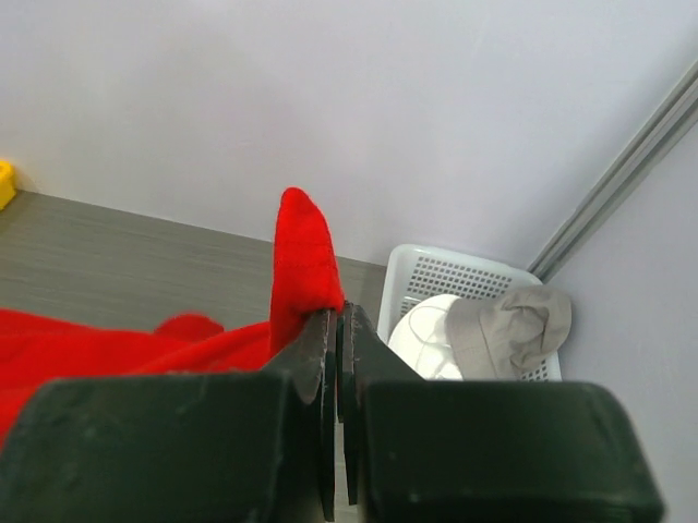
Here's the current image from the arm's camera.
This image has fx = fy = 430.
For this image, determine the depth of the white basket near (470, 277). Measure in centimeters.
73.6 cm or so.
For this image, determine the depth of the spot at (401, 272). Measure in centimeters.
73.2 cm or so.
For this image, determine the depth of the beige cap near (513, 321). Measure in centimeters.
62.1 cm or so.
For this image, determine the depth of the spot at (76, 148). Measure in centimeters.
69.1 cm or so.
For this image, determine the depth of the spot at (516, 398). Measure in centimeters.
3.3 cm or so.
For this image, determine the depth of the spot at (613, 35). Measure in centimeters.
45.8 cm or so.
